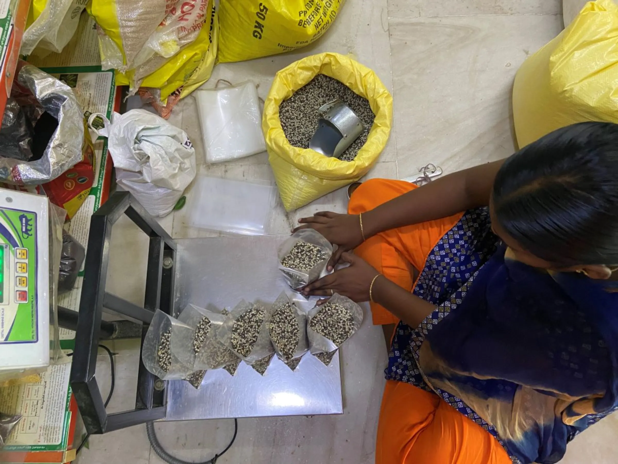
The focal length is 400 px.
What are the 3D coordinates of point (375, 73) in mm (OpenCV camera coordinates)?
(223, -531, 1354)

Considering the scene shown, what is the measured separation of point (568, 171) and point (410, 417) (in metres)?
0.65

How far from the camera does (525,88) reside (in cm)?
117

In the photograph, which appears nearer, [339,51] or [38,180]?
[38,180]

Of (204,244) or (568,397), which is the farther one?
(204,244)

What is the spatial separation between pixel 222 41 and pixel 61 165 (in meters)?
0.65

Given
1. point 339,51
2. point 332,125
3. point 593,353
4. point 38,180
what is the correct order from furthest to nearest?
point 339,51 > point 332,125 > point 38,180 > point 593,353

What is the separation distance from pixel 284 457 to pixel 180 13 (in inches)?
48.5

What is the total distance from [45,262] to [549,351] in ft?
2.66

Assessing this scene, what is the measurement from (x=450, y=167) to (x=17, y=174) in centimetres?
117

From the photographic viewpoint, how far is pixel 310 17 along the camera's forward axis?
115cm

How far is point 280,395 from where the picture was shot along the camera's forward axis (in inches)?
37.4

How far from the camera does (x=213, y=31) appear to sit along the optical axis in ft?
4.20

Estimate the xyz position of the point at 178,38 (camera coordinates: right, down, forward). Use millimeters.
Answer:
(-356, -526, 1101)

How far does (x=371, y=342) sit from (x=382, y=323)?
18 cm

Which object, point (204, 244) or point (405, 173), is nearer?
point (204, 244)

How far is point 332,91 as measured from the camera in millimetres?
1244

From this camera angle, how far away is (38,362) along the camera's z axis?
671mm

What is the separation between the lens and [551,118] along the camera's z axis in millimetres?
1063

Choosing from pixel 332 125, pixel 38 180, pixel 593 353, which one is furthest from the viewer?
pixel 332 125

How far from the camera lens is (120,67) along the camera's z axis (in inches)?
41.8

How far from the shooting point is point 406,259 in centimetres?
101

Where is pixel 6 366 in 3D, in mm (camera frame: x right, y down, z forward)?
(-480, 214, 643)
